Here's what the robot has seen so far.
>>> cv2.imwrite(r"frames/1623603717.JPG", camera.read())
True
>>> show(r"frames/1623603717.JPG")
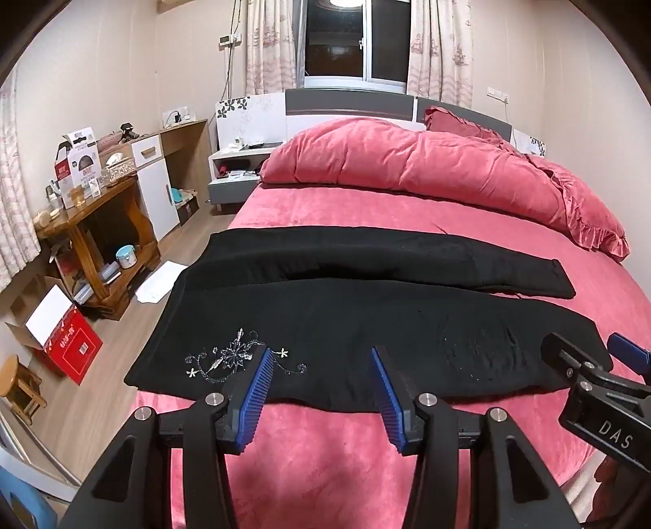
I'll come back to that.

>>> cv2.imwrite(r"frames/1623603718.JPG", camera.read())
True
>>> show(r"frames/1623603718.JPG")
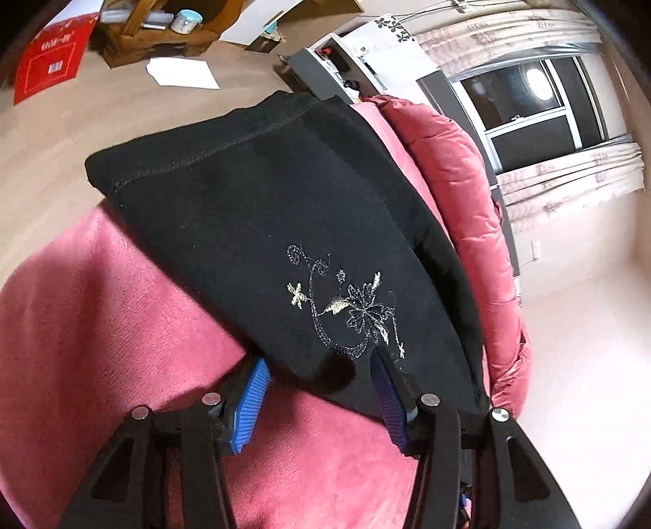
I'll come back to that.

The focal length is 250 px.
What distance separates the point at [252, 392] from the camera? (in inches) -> 3.3 inches
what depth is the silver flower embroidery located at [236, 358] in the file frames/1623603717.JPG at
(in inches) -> 10.9 inches
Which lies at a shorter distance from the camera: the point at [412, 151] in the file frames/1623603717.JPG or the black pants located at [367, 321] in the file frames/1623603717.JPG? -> the black pants located at [367, 321] in the file frames/1623603717.JPG
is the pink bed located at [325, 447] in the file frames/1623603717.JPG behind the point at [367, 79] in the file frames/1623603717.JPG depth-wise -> no
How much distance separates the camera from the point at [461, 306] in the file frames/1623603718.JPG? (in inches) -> 11.8 inches
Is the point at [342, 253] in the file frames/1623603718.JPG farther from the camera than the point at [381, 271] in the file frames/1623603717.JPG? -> no
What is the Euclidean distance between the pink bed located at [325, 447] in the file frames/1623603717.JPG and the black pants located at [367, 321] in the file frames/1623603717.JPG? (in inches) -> 6.6 inches
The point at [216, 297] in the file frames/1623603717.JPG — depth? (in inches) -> 14.2 inches
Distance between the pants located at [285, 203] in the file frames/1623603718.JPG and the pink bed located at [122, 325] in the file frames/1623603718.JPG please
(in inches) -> 4.0 inches
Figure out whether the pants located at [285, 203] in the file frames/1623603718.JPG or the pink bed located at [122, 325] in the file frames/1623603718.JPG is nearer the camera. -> the pink bed
